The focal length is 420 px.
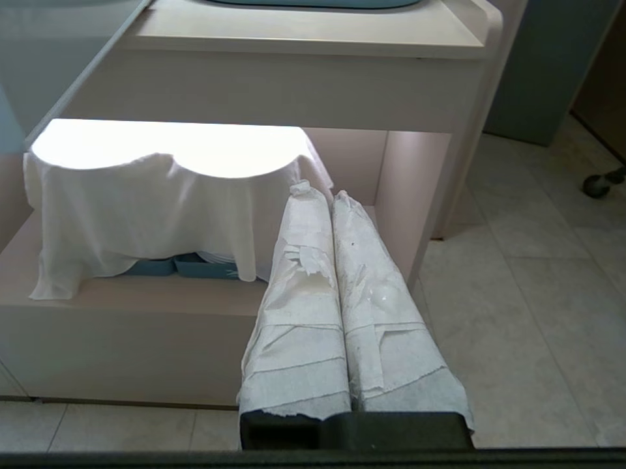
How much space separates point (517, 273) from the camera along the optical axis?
1.48 metres

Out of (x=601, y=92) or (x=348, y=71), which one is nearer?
(x=348, y=71)

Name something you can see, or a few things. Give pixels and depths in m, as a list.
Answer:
- draped white cloth (147,215): 0.761 m
- counter (317,32): 0.486 m

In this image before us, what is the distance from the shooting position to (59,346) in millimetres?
883

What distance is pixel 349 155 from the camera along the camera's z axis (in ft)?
3.26

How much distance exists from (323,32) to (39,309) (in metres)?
0.74

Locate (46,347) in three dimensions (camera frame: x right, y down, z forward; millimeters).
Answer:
(-578, 245, 883)

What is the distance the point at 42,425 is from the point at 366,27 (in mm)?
1161

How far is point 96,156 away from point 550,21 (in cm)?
188.3

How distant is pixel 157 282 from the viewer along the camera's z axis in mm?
848

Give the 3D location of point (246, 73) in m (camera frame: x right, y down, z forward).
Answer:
(-0.079, -0.189, 0.491)

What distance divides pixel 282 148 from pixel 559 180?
5.196 feet

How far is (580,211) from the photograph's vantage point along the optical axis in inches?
68.52

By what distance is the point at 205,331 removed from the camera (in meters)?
0.84

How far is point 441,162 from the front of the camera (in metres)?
0.59

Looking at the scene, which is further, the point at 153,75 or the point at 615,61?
the point at 615,61

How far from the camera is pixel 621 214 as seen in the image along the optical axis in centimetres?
174.7

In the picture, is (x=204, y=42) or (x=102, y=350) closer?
(x=204, y=42)
